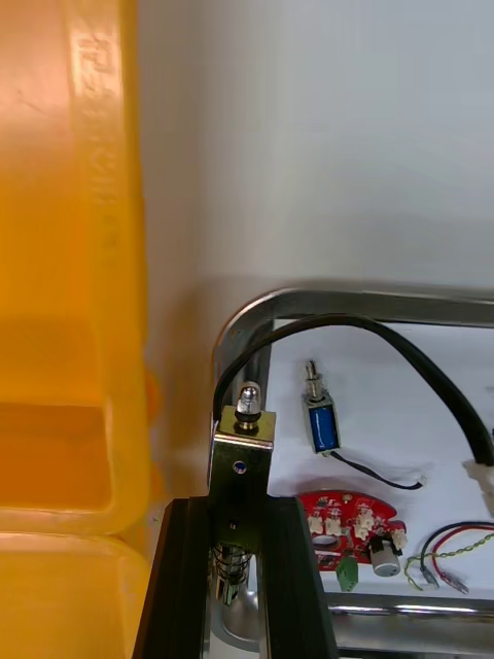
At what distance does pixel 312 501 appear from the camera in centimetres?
23.1

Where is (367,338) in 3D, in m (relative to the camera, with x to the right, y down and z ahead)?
(0.067, 0.010, 0.206)

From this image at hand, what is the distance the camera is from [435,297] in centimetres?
16.8

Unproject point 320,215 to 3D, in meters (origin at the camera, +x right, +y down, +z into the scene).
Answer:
(0.038, -0.047, 0.184)

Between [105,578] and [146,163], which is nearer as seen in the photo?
[146,163]

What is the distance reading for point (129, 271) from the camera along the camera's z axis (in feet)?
0.42

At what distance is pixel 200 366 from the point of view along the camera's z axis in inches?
8.45

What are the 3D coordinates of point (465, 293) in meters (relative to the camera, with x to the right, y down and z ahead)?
(0.113, -0.013, 0.198)

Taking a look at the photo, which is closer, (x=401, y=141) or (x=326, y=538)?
(x=401, y=141)

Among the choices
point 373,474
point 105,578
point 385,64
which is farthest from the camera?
point 373,474

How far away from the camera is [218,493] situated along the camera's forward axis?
97 millimetres

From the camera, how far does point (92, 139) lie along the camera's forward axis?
0.11 metres

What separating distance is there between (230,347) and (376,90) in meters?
0.12

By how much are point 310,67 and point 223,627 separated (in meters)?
0.32

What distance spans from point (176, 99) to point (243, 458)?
0.480ft

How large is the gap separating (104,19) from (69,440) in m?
0.18

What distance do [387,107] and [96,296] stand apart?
0.14m

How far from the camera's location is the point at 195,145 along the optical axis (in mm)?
174

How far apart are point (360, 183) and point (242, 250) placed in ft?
0.20

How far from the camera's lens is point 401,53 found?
160 millimetres

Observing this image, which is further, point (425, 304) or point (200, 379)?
point (200, 379)

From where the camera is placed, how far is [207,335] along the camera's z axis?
208mm

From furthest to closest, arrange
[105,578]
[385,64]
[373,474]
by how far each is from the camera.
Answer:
1. [373,474]
2. [105,578]
3. [385,64]
